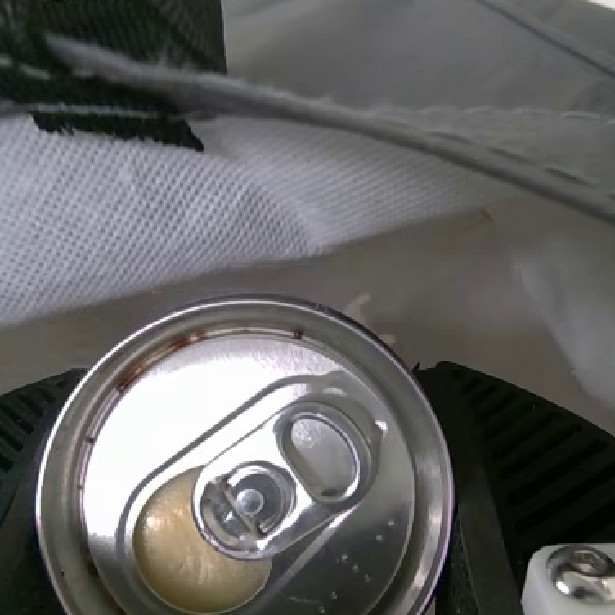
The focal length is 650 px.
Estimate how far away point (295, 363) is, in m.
0.086
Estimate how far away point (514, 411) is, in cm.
9.7
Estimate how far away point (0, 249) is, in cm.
10.8
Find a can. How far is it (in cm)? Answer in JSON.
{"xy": [277, 606], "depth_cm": 8.3}
